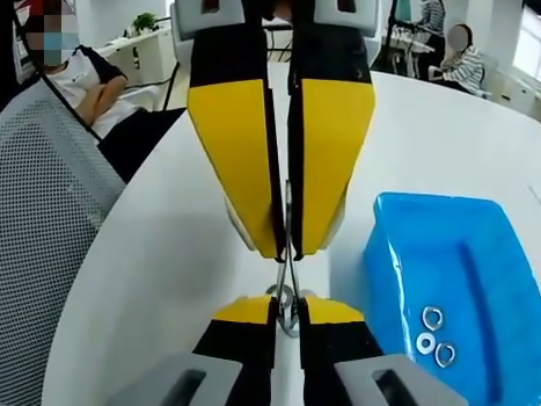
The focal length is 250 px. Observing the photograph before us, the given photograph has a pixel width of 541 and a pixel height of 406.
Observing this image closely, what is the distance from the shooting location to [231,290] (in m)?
0.162

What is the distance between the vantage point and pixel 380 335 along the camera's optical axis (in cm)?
12.1

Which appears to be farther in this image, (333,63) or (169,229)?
(169,229)

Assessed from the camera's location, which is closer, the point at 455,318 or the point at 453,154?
the point at 455,318

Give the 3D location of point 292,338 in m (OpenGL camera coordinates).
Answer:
(0.012, -0.086, -0.138)

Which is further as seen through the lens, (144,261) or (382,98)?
(382,98)

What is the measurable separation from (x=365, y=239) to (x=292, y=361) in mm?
112

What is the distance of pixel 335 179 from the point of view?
60 millimetres

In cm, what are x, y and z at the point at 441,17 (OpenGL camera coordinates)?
(136.2, 149.0, -117.5)

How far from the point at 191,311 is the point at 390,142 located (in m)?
0.303

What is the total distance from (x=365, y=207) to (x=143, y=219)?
20.6cm

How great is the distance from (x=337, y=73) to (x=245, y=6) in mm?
40

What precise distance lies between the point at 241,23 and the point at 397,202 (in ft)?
0.459

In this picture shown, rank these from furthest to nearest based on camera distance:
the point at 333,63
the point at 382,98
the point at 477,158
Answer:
the point at 382,98, the point at 477,158, the point at 333,63

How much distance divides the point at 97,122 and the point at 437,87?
1.051m

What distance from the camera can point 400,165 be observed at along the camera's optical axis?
258mm

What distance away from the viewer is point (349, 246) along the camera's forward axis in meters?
0.185

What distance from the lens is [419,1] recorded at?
102.2 centimetres

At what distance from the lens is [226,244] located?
18.9 centimetres

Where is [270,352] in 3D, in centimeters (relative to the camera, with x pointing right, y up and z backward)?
(-0.1, -4.9, -7.1)

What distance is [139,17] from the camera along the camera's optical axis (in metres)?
2.395

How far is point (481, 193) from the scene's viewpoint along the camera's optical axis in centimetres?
22.0

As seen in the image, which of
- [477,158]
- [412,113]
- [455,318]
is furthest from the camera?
[412,113]
